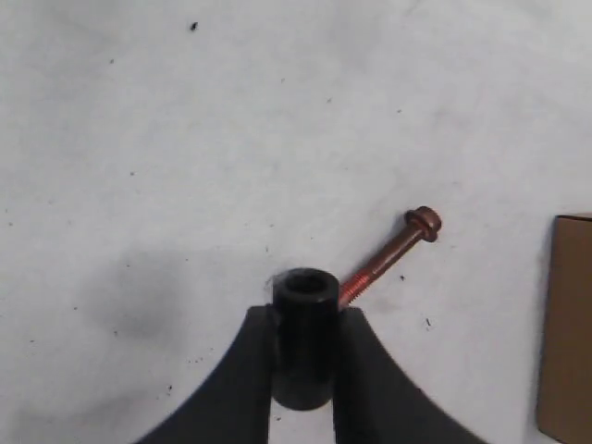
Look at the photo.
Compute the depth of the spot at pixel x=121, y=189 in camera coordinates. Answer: Around 18.0 cm
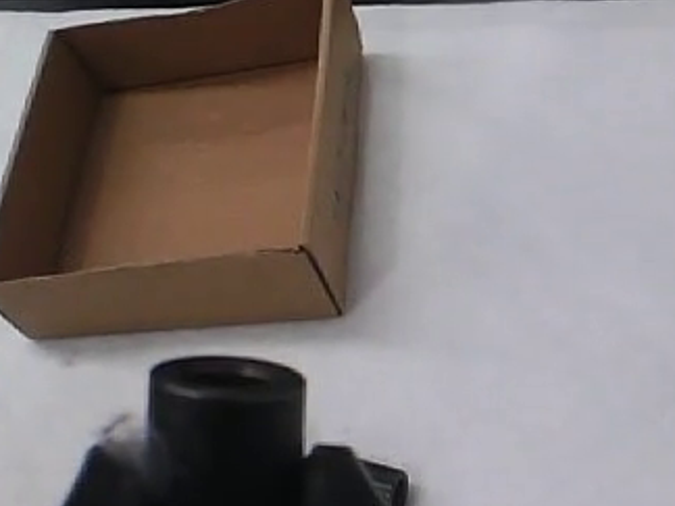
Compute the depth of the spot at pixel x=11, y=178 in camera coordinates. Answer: Around 44.0 cm
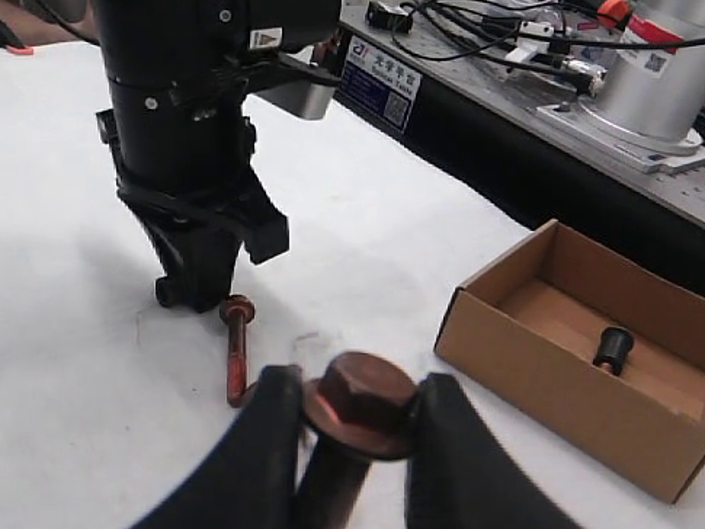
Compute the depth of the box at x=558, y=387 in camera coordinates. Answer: Around 38.3 cm
